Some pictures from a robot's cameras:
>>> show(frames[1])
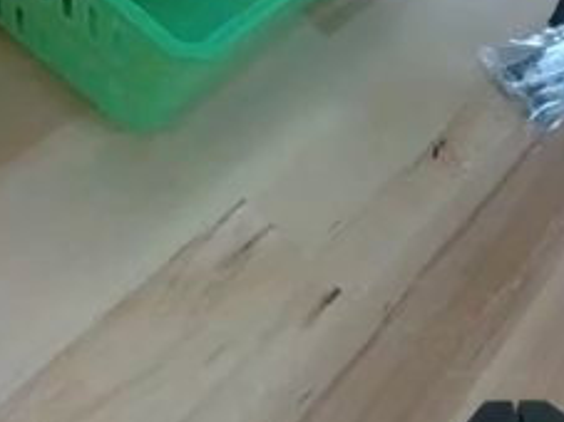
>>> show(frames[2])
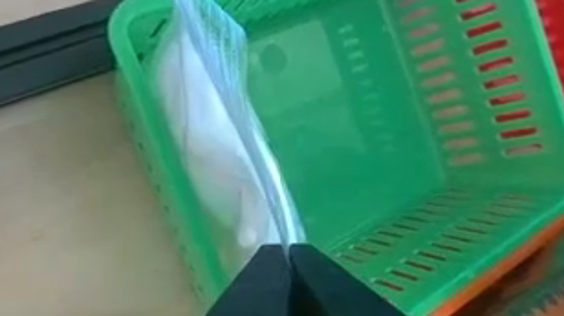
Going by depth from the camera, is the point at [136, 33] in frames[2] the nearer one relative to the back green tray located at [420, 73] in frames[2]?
yes
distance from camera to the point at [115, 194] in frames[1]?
Around 22.5 centimeters.
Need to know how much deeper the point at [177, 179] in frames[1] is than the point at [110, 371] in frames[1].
My estimate is 3.3 centimeters.
